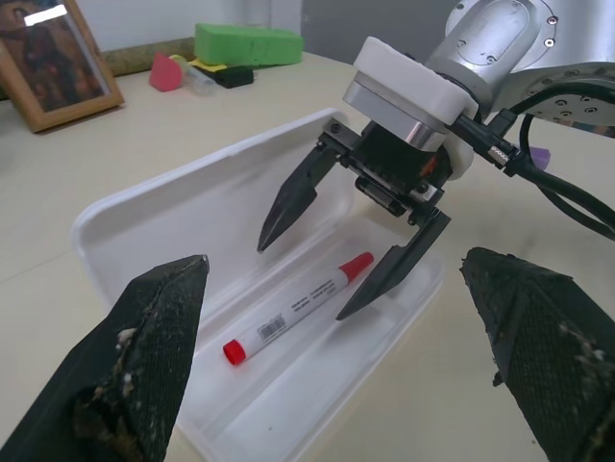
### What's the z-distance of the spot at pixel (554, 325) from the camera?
About 0.066 m.

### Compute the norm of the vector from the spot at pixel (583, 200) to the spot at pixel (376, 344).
About 0.134 m.

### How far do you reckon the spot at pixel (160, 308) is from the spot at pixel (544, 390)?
About 0.073 m.

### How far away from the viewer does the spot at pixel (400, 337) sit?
About 0.237 m.

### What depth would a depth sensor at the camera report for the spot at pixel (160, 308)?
About 0.070 m.

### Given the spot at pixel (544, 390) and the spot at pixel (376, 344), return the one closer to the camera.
The spot at pixel (544, 390).

